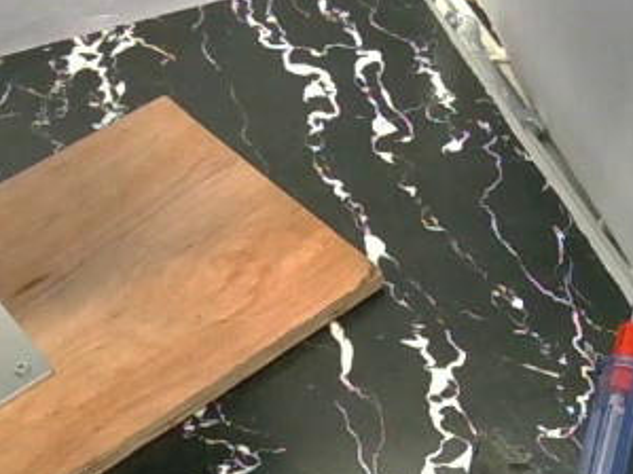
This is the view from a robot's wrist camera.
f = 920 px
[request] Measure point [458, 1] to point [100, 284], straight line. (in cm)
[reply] 35.3
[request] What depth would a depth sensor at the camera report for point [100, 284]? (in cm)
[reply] 50.2
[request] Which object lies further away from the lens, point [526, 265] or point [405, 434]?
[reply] point [526, 265]
